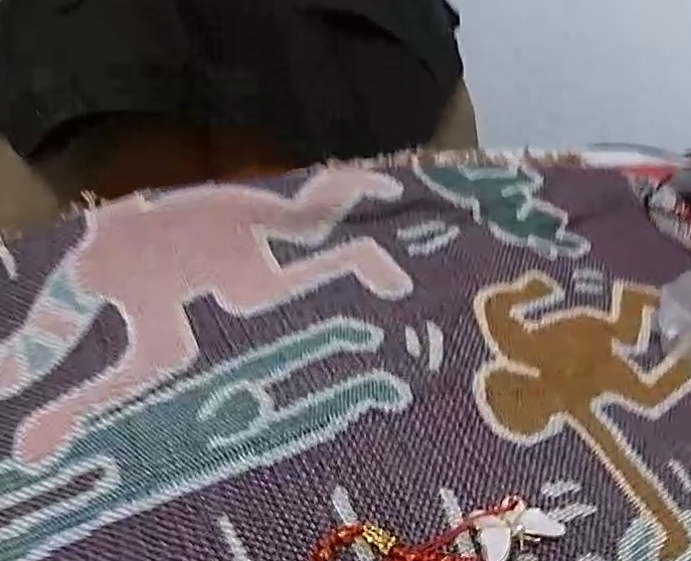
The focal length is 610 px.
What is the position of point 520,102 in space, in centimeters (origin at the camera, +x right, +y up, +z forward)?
(33.7, 36.9, 116.2)

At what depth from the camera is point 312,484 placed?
0.800 feet

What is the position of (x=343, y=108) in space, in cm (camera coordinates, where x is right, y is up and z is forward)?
(-0.3, 15.6, 54.0)

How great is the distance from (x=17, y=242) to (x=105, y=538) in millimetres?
194

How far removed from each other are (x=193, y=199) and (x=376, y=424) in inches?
7.07

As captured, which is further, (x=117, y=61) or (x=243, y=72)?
(x=243, y=72)

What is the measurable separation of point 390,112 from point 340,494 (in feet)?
1.30

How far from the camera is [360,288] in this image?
1.146 feet

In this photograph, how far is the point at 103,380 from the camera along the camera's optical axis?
0.28 meters

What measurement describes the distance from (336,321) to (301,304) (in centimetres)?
2.3

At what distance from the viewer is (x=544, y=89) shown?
109.5cm

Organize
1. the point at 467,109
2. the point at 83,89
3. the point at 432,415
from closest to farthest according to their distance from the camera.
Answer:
the point at 432,415
the point at 83,89
the point at 467,109

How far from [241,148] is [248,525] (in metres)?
0.41

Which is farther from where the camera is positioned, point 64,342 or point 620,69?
point 620,69

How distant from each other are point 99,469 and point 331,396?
111 millimetres

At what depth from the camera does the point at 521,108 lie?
1.16 m

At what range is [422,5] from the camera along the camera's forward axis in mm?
583

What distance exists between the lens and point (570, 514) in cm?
24.0

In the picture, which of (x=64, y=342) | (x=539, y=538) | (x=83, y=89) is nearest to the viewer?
(x=539, y=538)

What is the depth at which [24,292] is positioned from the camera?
312 mm

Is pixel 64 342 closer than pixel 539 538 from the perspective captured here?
No

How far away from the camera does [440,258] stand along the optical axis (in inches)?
14.95

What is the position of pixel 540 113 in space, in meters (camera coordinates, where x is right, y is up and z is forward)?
(0.364, 0.337, 1.120)
